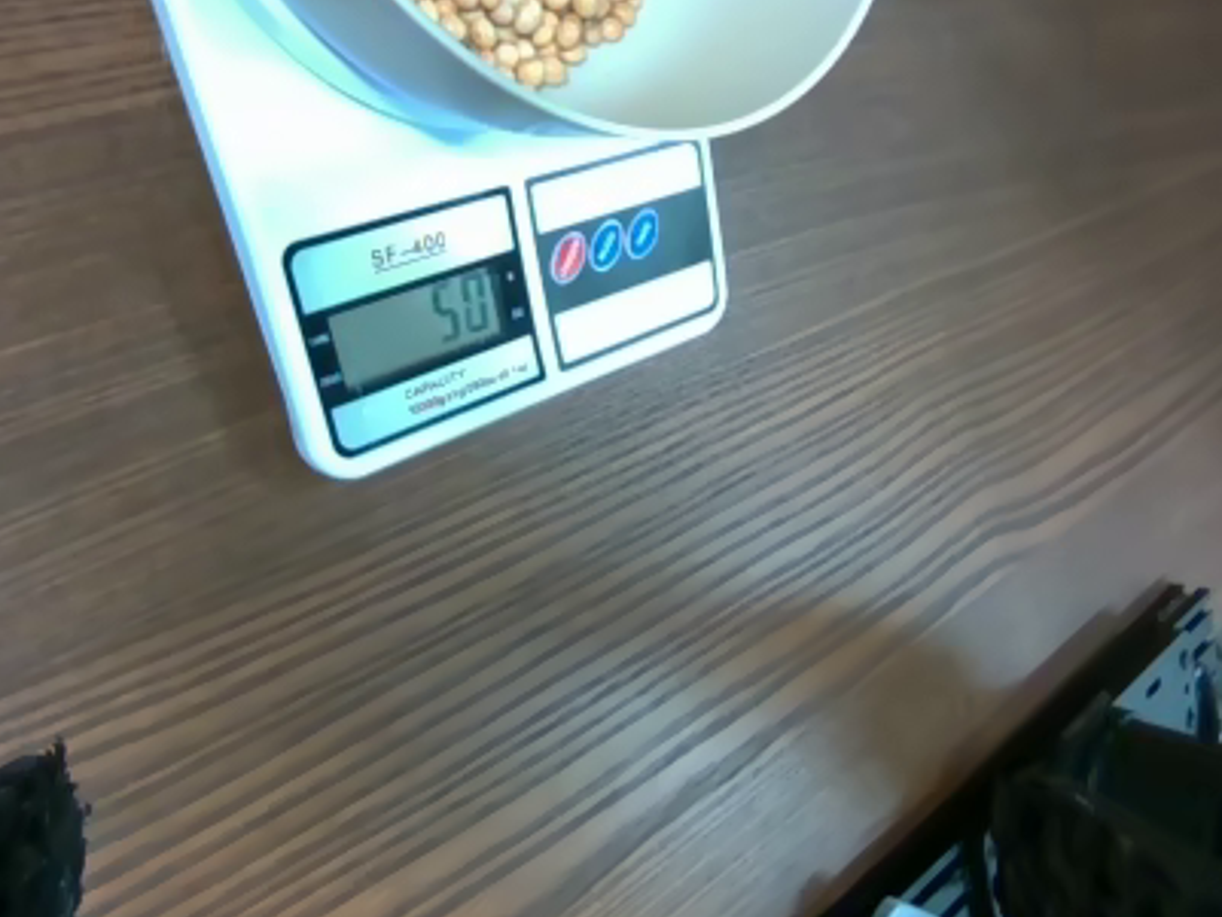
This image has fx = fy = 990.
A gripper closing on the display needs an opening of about 2.0 centimeters.
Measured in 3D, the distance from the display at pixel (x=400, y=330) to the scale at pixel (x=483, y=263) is 3.0 centimeters.
